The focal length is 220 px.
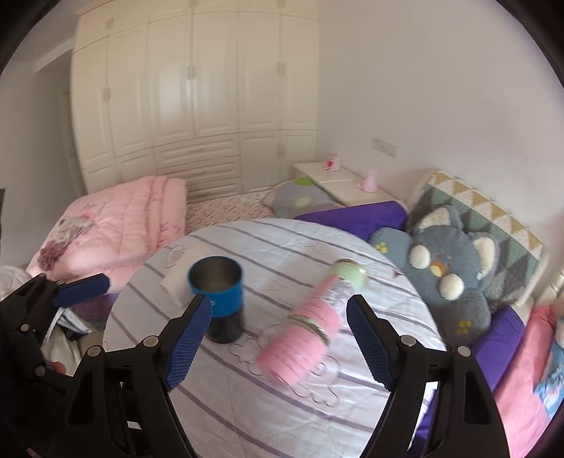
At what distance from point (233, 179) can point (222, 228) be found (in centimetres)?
162.2

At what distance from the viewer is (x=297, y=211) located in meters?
1.212

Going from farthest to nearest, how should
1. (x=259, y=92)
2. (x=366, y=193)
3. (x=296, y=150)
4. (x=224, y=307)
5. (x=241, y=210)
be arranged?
1. (x=296, y=150)
2. (x=259, y=92)
3. (x=241, y=210)
4. (x=366, y=193)
5. (x=224, y=307)

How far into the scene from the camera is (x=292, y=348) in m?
0.214

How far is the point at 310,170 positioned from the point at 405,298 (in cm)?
147.1

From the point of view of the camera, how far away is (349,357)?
0.821 feet

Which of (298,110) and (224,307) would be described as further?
(298,110)

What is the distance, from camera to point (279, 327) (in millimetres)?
296

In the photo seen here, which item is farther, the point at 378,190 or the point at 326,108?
the point at 326,108

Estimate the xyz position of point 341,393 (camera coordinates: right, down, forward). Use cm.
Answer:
(7.8, 18.5, 20.9)

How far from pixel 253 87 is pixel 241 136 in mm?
472

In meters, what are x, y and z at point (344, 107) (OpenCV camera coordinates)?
(0.544, -1.097, 1.475)

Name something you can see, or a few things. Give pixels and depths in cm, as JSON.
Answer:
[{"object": "white wardrobe", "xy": [197, 106], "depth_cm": 150.3}]

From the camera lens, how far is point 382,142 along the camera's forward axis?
1.231 meters

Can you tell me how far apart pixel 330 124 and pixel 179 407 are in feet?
6.788

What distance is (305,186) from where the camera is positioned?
139.2cm

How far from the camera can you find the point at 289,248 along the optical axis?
444mm

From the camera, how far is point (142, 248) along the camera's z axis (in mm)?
736
